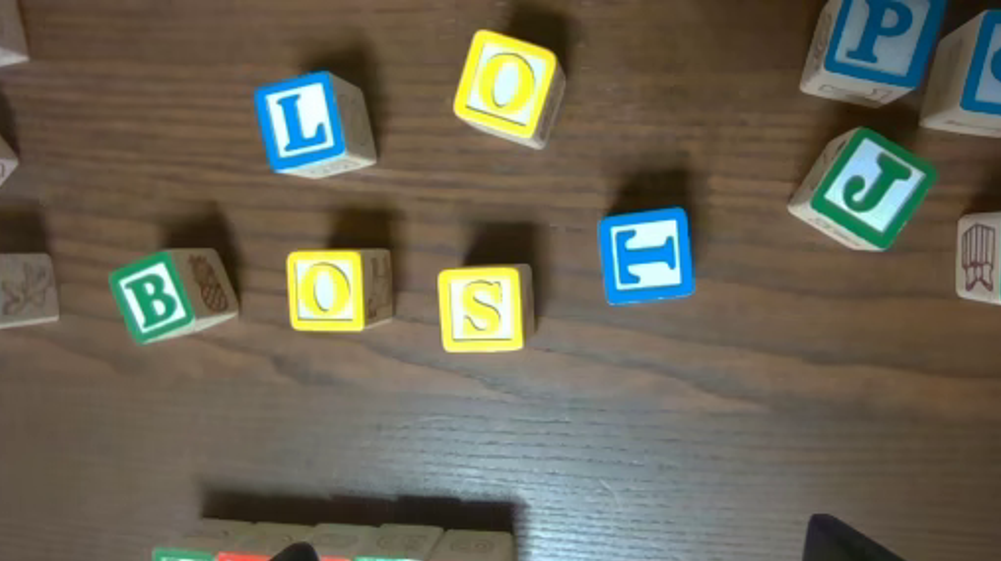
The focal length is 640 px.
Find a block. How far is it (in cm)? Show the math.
Position in the image: (507, 101)
Edges: (496, 134), (526, 44)
Apparent size = sqrt((526 - 496)^2 + (134 - 44)^2) = 95 px
True size: about 3.1 cm
Depth = focal length * true size / apparent size = 640 * 3.1 / 95 = 20.9 cm
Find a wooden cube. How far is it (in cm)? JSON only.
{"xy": [473, 558], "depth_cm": 25.6}
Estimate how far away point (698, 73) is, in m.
0.24
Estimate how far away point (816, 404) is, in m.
0.25
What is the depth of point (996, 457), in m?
0.24
